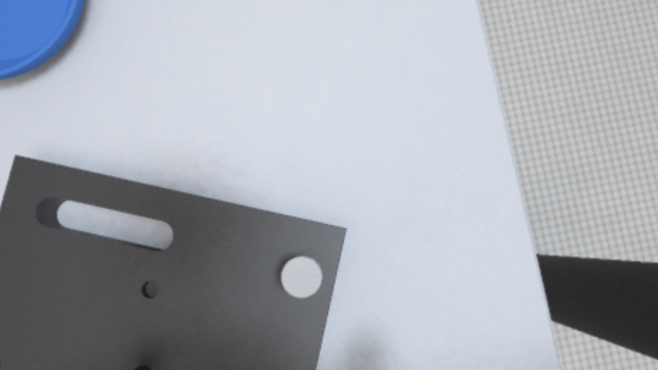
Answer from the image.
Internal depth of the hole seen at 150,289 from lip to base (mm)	6 millimetres
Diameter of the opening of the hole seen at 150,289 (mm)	8 millimetres
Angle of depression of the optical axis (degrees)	84 degrees
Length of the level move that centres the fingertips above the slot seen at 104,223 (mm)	113 millimetres
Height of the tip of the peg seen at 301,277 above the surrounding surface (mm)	18 millimetres
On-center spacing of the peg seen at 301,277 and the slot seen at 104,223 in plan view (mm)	96 millimetres
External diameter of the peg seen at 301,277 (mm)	17 millimetres
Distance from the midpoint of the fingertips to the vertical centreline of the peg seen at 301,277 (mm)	32 millimetres
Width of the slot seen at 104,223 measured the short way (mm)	14 millimetres
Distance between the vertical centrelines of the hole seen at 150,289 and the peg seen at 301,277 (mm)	71 millimetres
